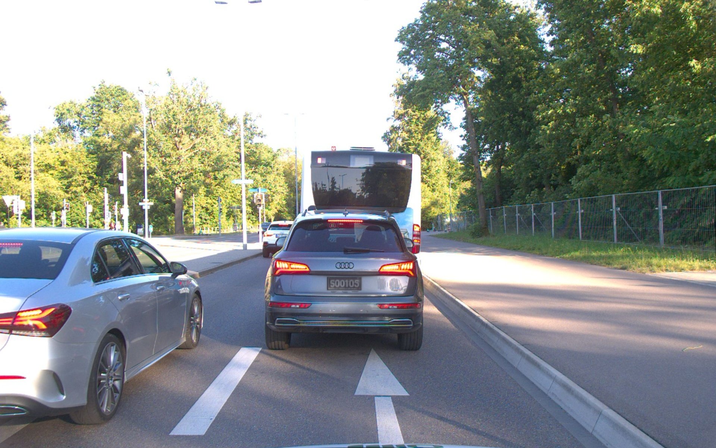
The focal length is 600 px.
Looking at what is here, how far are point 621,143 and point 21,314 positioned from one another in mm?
28167

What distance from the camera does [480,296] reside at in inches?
425

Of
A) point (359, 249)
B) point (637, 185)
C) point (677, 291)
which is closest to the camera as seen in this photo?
point (359, 249)

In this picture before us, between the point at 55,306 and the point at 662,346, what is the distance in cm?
573

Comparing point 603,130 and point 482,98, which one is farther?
point 482,98

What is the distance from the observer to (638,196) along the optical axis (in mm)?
23835

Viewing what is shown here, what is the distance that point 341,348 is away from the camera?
650 cm

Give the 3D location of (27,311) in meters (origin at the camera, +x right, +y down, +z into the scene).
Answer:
(-2.07, 0.54, 3.71)

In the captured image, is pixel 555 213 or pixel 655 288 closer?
pixel 655 288

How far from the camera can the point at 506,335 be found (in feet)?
24.2

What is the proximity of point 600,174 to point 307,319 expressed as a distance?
23.0 meters

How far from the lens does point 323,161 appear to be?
40.9 feet

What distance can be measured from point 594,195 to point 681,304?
20678mm

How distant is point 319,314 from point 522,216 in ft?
115

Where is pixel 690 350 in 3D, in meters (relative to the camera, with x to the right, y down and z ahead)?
(3.32, 1.26, 6.12)

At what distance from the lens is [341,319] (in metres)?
6.43

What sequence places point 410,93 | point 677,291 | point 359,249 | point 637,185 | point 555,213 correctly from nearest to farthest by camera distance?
point 359,249, point 677,291, point 637,185, point 555,213, point 410,93

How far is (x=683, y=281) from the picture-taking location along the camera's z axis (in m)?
12.0

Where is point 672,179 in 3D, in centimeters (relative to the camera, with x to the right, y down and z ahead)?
(1000, -126, 1952)

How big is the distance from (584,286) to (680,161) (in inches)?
424

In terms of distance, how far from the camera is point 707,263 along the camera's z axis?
14.7 meters

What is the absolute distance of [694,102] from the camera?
20158 millimetres

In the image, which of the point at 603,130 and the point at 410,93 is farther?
the point at 410,93
